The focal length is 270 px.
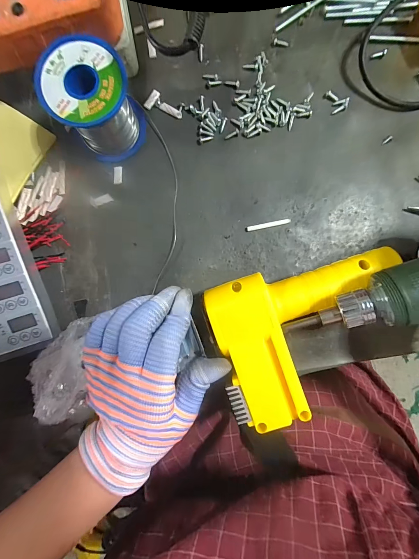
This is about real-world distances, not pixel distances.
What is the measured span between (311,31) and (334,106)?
79mm

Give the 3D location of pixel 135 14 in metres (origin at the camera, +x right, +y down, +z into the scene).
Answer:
(-0.073, -0.263, 0.273)

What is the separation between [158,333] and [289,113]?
0.769 feet

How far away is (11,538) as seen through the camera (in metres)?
0.19

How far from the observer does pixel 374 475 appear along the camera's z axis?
9.89 inches

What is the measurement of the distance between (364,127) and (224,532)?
35.2 cm

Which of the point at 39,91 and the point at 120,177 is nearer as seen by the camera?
the point at 39,91

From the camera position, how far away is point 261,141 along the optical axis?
0.847 feet

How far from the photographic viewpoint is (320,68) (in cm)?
26.0

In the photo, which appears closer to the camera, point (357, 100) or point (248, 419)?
point (248, 419)

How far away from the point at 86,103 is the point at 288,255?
20.4cm

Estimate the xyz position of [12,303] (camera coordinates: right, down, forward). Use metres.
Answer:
(-0.184, 0.023, 0.252)

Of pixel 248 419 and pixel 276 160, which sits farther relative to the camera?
pixel 276 160

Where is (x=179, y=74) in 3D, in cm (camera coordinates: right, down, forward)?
(-2.9, -19.8, 26.4)

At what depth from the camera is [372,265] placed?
0.662 feet

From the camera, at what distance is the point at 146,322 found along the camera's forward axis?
197 millimetres

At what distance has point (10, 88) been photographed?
0.867 feet

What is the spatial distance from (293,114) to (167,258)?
0.18m

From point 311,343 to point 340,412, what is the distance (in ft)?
0.30

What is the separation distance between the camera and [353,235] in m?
0.25

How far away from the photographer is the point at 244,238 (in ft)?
0.83
